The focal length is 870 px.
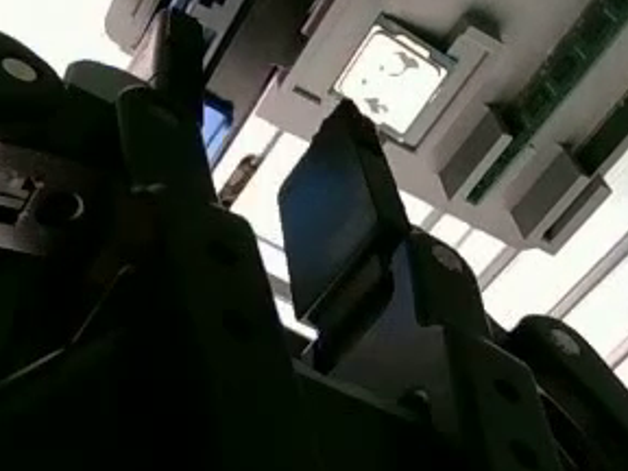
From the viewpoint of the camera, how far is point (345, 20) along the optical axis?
12.41 inches

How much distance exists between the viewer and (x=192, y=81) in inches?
4.99

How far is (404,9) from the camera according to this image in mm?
322

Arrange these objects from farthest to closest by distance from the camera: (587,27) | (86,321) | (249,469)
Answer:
(587,27) → (86,321) → (249,469)

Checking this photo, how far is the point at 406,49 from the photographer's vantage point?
323mm

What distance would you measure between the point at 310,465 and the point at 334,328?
58 mm

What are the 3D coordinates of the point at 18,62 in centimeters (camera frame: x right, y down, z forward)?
(-3.8, -2.2, 10.6)

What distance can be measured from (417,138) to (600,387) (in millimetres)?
228

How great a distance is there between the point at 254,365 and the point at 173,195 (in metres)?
0.027

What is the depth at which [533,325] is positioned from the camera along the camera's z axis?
13.1 cm

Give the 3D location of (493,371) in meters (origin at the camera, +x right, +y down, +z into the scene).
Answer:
(0.020, 0.015, 0.101)

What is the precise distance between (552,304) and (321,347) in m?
0.299

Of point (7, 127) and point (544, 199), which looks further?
point (544, 199)

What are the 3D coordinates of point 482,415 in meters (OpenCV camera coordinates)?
(0.017, 0.018, 0.093)

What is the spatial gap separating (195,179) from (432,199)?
27.0 centimetres

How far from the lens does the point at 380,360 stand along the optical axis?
11.6 centimetres

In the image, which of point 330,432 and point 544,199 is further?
point 544,199

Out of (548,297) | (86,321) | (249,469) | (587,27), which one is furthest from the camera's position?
(548,297)

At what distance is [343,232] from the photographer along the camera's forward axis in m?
0.136

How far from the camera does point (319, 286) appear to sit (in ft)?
0.444

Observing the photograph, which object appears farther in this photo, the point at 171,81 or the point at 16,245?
the point at 171,81

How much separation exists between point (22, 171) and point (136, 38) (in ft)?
0.766

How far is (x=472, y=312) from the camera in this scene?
11.8 cm
